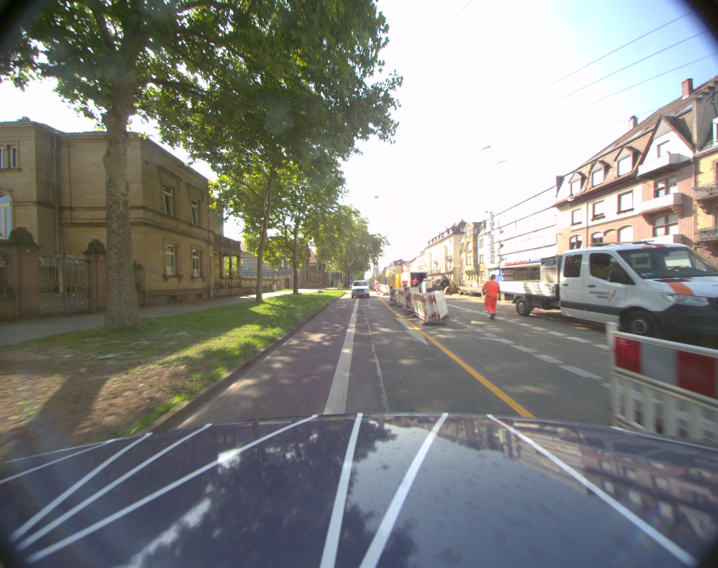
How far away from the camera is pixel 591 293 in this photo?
6.55 meters

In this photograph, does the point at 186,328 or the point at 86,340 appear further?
the point at 186,328

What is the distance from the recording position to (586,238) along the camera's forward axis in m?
31.3

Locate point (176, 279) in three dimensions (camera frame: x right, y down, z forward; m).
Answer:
(-12.16, -0.45, 16.69)

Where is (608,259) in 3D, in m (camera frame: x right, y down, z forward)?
(5.98, -0.66, 6.06)

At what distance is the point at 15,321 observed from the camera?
8893mm

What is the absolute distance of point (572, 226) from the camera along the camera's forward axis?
109 ft

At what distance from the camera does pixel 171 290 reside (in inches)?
638

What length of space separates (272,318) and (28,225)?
14152 mm

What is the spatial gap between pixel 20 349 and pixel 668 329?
45.1ft

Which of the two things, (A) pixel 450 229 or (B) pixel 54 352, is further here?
(A) pixel 450 229

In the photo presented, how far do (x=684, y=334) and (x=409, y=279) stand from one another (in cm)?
2647

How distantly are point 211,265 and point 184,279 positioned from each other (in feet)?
11.3

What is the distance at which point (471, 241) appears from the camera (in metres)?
61.4

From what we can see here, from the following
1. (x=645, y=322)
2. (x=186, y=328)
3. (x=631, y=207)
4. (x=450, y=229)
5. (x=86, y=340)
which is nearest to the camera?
(x=645, y=322)

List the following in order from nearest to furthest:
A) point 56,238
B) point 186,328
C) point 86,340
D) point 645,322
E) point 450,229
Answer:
point 645,322
point 86,340
point 186,328
point 56,238
point 450,229

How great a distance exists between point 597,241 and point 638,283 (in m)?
34.1

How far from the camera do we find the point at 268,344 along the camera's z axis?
657 centimetres

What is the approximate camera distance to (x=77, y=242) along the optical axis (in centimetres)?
1409

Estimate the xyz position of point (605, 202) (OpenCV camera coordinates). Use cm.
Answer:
(2794, -953, 2872)

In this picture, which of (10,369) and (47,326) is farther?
(47,326)

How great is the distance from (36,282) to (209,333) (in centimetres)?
796

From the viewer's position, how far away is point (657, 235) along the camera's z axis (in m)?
24.0
